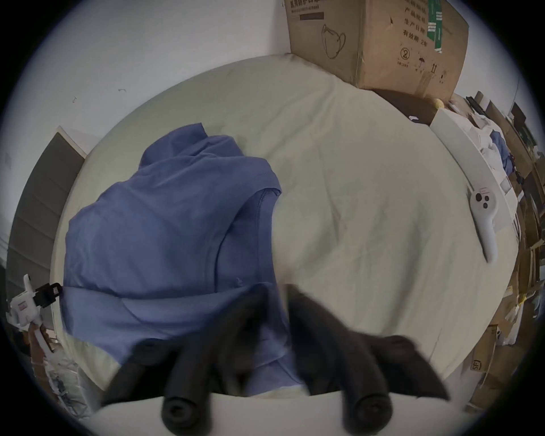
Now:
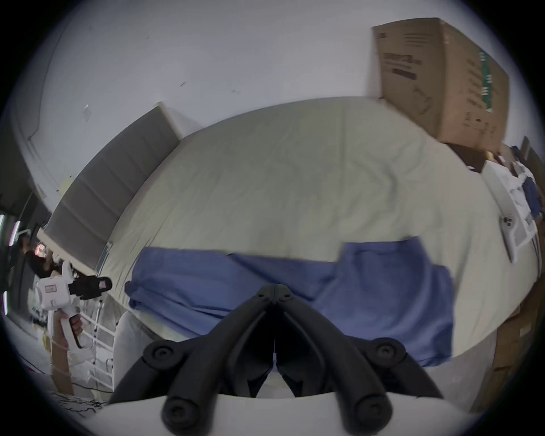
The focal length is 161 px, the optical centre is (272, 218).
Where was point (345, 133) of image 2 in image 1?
[206, 108]
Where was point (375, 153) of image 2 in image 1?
[232, 127]
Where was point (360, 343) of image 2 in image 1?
on the gripper
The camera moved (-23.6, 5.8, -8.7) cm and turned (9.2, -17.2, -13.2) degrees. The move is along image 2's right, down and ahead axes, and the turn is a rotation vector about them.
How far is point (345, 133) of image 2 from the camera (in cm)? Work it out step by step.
Same point in image 1: (206, 108)
Lens distortion: too large to triangulate
Depth by eye ~ 44.9 cm
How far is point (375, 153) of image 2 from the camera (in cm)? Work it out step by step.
Same point in image 1: (232, 127)
Lens distortion: too large to triangulate
Depth by eye ~ 35.7 cm
